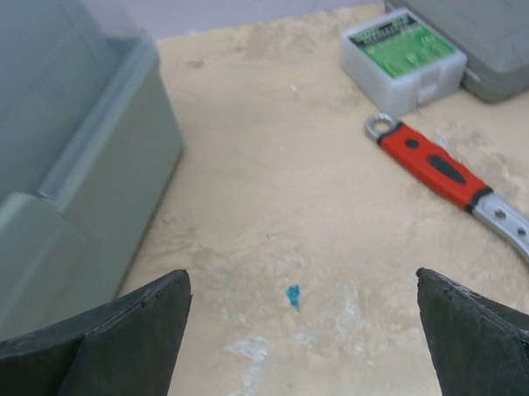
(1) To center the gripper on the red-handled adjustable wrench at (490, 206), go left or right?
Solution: Right
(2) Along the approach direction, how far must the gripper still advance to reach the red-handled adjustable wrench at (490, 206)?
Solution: 12.8 centimeters
